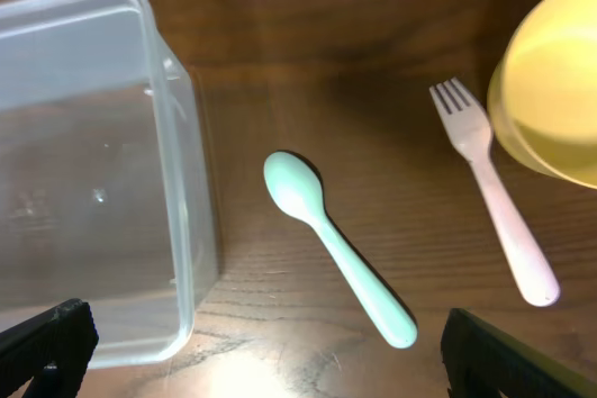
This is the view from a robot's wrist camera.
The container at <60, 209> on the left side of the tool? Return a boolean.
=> True
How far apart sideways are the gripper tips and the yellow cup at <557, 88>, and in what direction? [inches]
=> Estimate: 7.5 in right.
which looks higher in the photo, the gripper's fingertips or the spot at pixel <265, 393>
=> In the photo, the gripper's fingertips appear higher than the spot at pixel <265, 393>.
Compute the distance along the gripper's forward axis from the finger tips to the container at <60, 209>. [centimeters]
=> 18.2 cm more.
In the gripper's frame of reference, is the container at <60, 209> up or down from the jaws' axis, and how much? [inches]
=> Move 2.1 in down.
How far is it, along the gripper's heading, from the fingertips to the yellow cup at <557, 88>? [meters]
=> Approximately 0.173 m.
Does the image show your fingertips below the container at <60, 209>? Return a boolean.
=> True.
